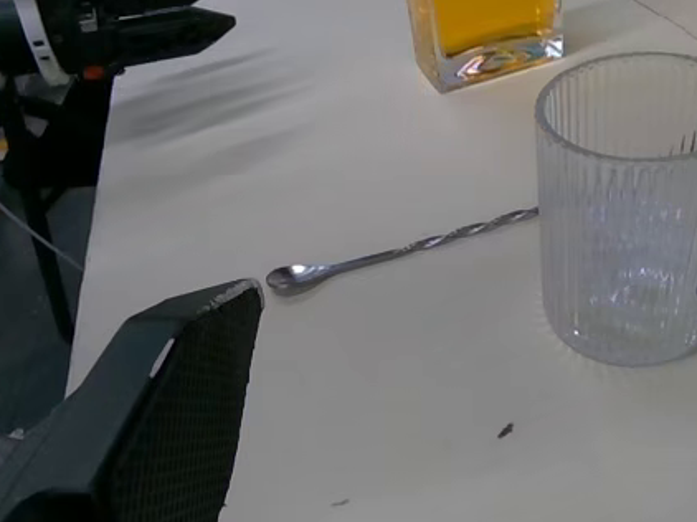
### Which of point [202, 514] and point [203, 40] is at the greater distance from the camera? Use a full sentence.
Between point [202, 514] and point [203, 40], the one lying at greater depth is point [203, 40].

### Which is nearer to us in this shot, point [118, 20] or point [671, 63]? Use a full sentence.
Of point [118, 20] and point [671, 63], nearest the camera position is point [671, 63].

### How far is point [582, 40] to point [671, 63]? Report lengths in m. Use a full sentence.
The distance separating point [582, 40] and point [671, 63] is roughly 0.223m.

### In this picture, how far from the camera is point [582, 40]? Report lengths in m. Use a full sentence.
In this image, the depth of point [582, 40] is roughly 0.419m.

